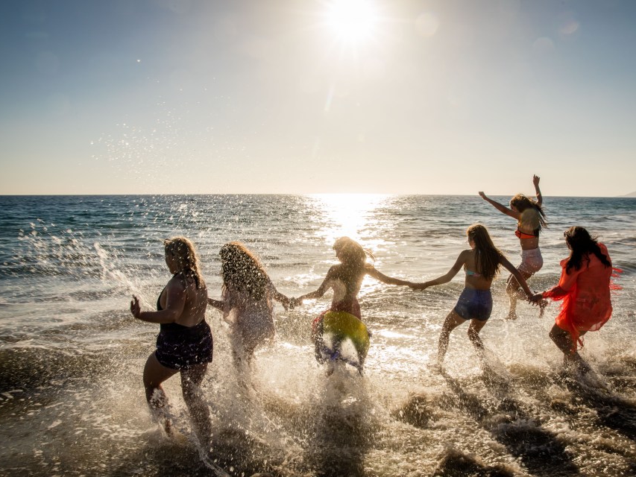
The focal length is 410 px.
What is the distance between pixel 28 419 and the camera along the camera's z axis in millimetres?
4910

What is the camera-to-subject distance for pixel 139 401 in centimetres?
530

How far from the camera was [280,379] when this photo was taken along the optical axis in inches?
219

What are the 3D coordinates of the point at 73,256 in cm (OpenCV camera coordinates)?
(-1046, 75, 1770)

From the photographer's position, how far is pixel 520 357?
628cm

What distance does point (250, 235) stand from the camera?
87.0 ft

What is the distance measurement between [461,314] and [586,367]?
174 centimetres

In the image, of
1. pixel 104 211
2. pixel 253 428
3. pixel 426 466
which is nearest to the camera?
pixel 426 466

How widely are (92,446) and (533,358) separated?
6.00 metres

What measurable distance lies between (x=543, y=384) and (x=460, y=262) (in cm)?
188

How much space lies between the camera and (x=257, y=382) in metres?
5.33

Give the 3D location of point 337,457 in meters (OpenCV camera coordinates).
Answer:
(0.19, 2.11, 3.91)

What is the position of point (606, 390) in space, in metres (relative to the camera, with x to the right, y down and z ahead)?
(3.56, 1.88, 4.95)

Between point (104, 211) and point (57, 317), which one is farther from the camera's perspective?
point (104, 211)

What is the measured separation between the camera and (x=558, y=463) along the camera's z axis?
11.9ft

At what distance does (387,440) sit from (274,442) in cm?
116

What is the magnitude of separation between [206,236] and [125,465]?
922 inches

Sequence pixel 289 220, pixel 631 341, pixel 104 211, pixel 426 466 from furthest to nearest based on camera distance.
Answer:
pixel 104 211 → pixel 289 220 → pixel 631 341 → pixel 426 466

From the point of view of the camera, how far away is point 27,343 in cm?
730

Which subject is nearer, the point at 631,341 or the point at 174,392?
the point at 174,392

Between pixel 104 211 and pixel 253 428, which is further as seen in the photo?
pixel 104 211

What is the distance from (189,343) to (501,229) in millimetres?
30948

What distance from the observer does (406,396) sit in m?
5.06
